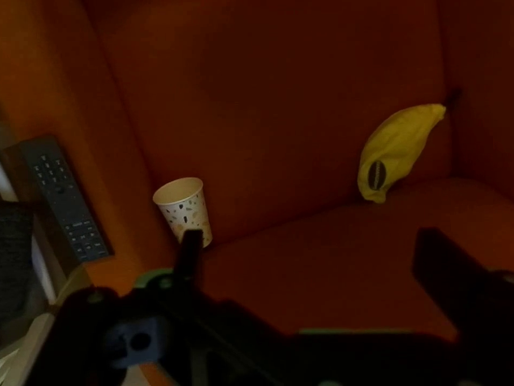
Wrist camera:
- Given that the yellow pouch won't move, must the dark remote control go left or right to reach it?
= right
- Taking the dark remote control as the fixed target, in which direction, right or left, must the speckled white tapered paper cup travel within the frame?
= left
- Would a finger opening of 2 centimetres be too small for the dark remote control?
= yes
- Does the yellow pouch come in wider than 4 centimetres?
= yes
